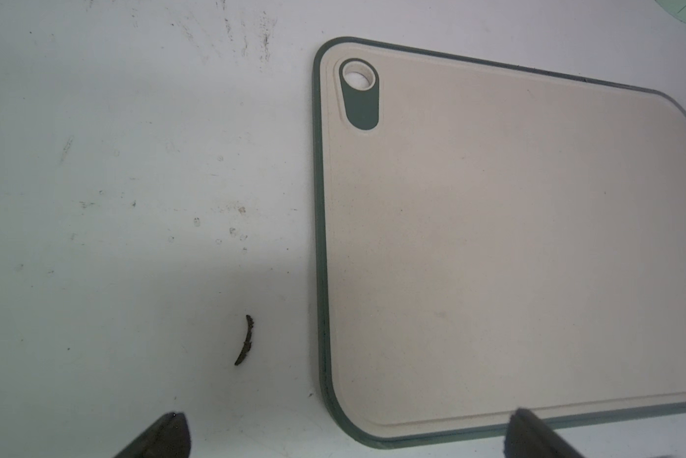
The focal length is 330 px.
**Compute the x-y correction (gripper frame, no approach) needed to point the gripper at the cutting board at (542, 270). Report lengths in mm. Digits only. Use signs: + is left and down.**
[-142, 41]

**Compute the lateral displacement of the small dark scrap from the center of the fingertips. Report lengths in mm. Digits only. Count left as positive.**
57

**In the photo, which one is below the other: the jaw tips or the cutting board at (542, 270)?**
the jaw tips

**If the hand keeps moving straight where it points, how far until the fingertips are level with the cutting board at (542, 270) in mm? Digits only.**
144

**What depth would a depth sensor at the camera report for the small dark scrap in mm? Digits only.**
183

